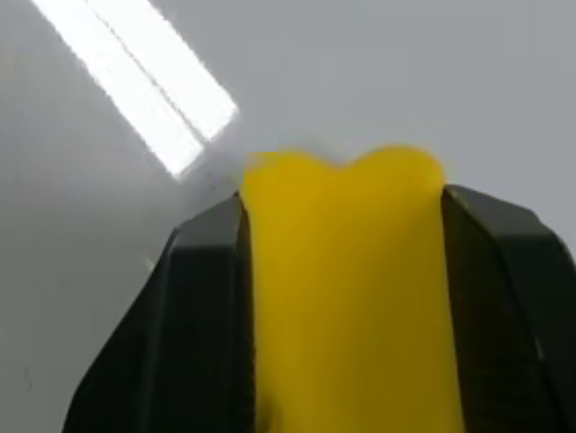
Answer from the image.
The z-distance from the camera to point (80,386) is 7 cm.
From the lens, point (394,431) is about 8 cm away.
The real-world distance between point (468,220) and point (46,237) is approximately 7 cm.
Looking through the camera, point (3,79) is about 13 cm away.
